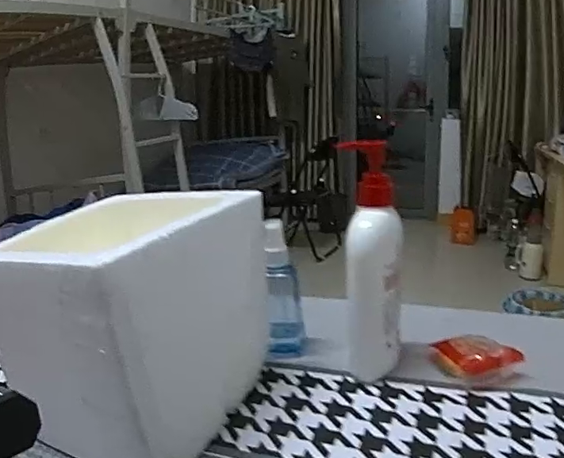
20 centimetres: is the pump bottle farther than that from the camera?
Yes

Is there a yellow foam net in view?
No

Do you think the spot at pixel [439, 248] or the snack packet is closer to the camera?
It looks like the snack packet is nearer.

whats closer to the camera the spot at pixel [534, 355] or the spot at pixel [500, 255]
Going with the spot at pixel [534, 355].

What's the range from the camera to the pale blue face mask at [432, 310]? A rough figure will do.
No pale blue face mask in view, so I can't say.

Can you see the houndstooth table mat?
Yes

